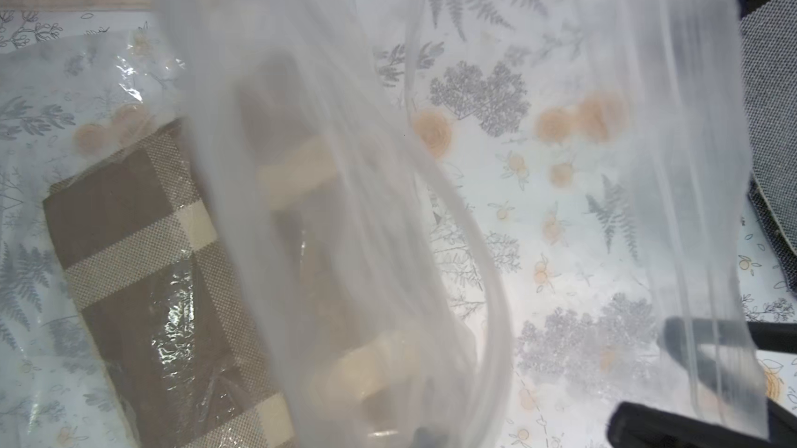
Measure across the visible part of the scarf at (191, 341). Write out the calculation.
True span ~ 11.7 cm
Endpoints: (109, 373), (251, 319)
Apparent span = sqrt((251 - 109)**2 + (373 - 319)**2) = 152 px
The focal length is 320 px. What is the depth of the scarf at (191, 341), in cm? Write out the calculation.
Depth = focal length * true span / apparent span = 320 * 11.7 / 152 = 24.6 cm
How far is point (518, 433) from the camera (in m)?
0.257
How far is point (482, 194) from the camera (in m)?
0.266
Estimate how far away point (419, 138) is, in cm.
26.9
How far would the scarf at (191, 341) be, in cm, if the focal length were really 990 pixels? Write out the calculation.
Depth = focal length * true span / apparent span = 990 * 11.7 / 152 = 76.2 cm
